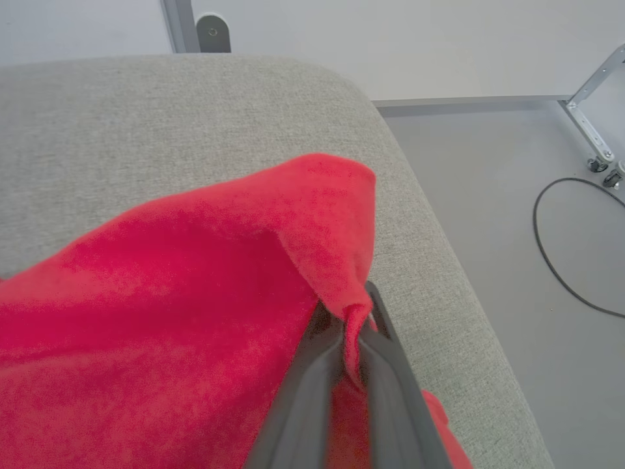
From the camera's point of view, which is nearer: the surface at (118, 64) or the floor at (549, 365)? surface at (118, 64)
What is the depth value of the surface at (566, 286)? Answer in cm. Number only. 53.4
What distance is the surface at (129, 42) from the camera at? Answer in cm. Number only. 40.9
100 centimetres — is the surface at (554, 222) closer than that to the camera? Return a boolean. true
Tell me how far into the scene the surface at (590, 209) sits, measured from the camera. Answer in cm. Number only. 62.8
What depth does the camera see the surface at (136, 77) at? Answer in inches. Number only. 10.5
